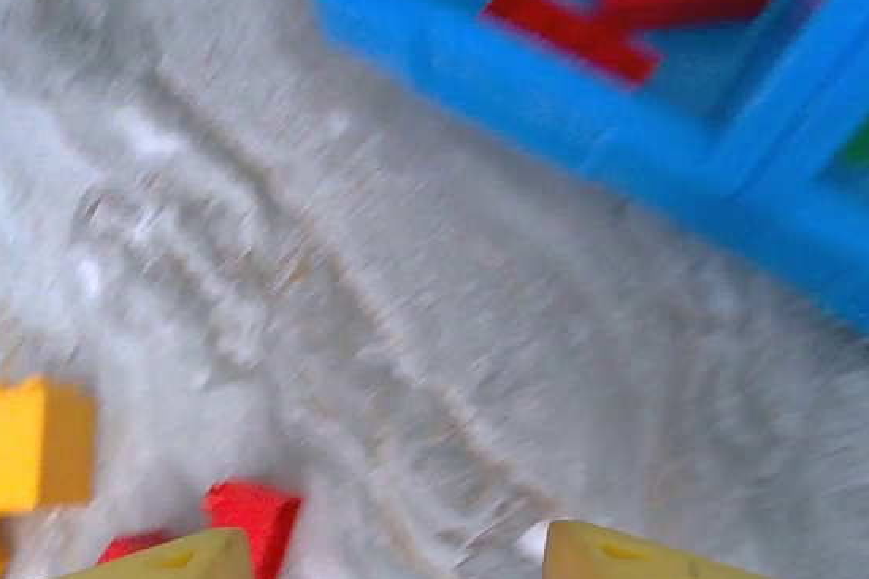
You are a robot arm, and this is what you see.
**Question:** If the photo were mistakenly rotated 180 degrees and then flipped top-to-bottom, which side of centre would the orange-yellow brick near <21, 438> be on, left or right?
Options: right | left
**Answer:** right

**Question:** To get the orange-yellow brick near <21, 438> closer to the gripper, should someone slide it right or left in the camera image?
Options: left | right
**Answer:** right

